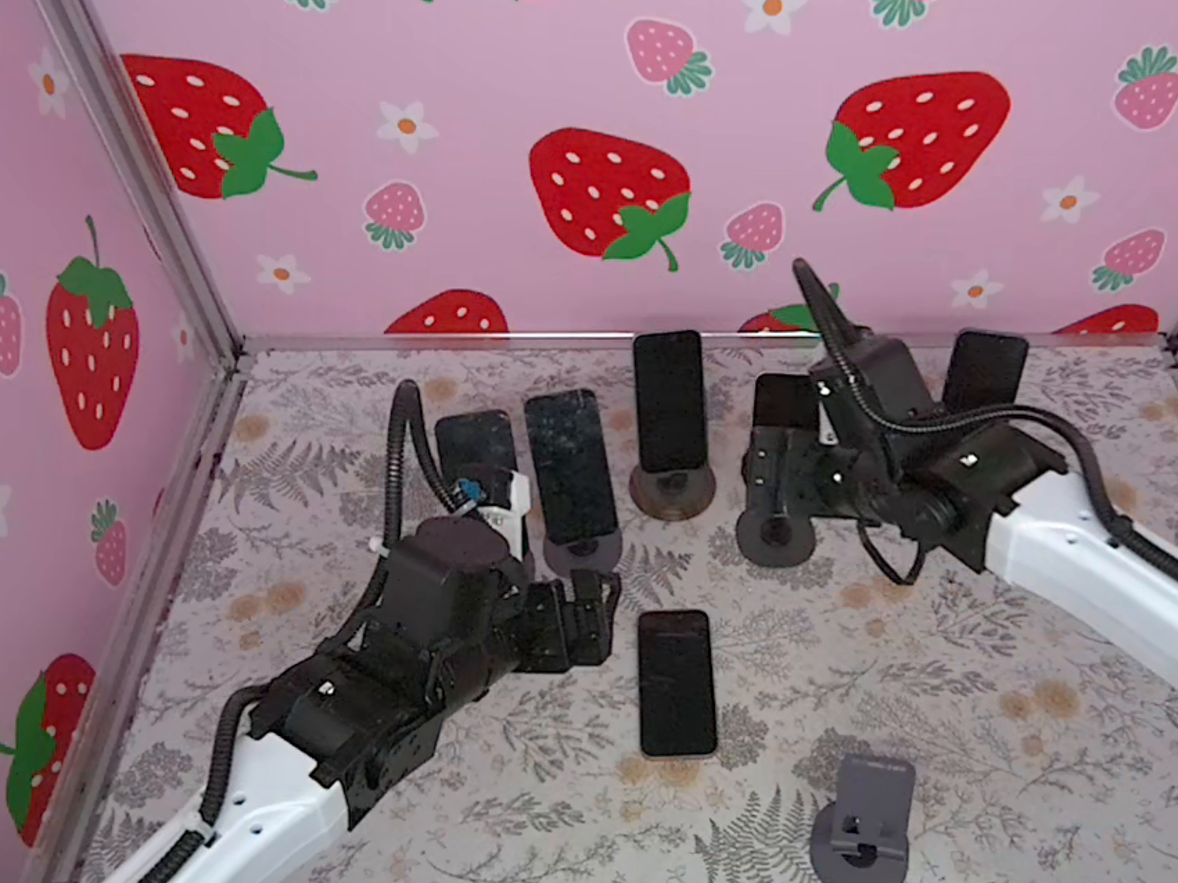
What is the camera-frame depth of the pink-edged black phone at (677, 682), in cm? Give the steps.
Edge pixels: (677, 607), (677, 756)
Real size ≈ 14.1 cm
Size in the image = 756 - 607 = 149 px
Focal length ≈ 1010 px
Depth = focal length * real size / size in the image = 1010 * 14.1 / 149 = 95.6 cm
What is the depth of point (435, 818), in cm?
87.3
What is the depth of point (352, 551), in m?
1.04
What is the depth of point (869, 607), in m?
1.00
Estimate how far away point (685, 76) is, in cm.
101.8
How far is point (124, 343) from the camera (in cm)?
105.6
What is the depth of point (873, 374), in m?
0.63
